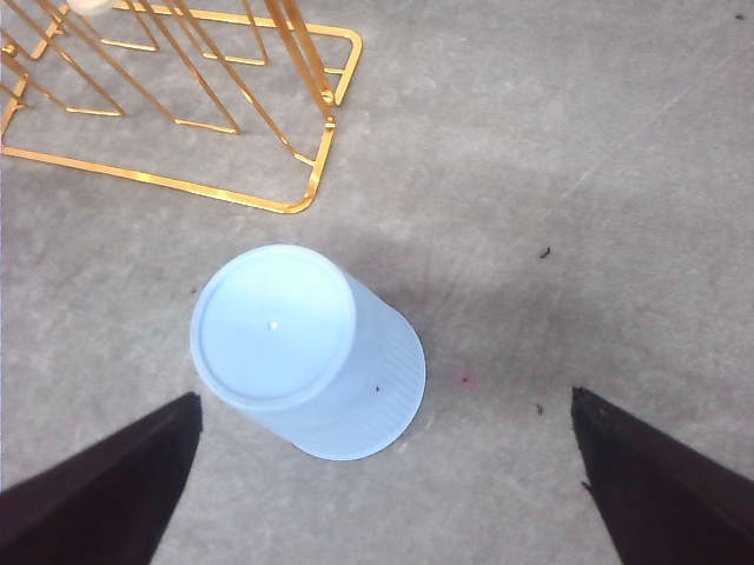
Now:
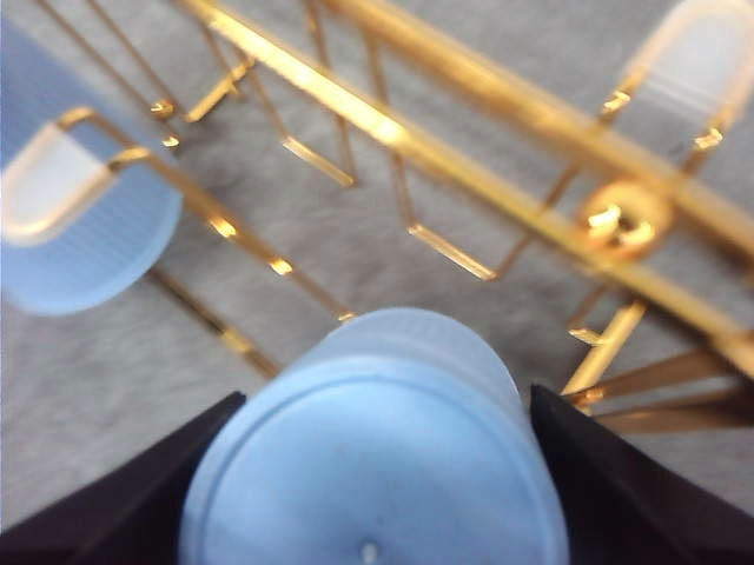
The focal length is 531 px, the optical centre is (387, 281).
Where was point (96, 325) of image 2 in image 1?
[23, 205]
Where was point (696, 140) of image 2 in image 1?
out of view
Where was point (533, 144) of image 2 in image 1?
out of view
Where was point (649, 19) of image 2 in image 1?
out of view
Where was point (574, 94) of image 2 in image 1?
out of view
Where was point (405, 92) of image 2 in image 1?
out of view
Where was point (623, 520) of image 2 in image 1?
on the gripper
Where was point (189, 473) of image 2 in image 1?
on the gripper
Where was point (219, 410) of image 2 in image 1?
on the gripper
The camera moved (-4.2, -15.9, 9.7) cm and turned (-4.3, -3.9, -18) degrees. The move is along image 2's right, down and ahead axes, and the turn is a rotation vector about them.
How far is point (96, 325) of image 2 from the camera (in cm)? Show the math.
Match in image 1: (23, 205)
Lens distortion: small
Corrected for the turn = (23, 205) rotated by (4.3, 3.9, 18) degrees = (112, 67)
Disparity in y = 67 - 325 = -258 px
Pixels from centre = 67 - 281 = -214 px
Depth = (focal length × move down - pixels from centre × move ahead) / disparity = (531 × (-15.9) - (-214) × 9.7) / (-258) = (-8442.9 - (-2075.8)) / (-258) = -6367.1 / (-258) = 24.7 cm
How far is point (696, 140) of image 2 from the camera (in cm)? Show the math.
Match in image 1: out of view, so can't triangulate
Depth by eye ≈ 24.2 cm
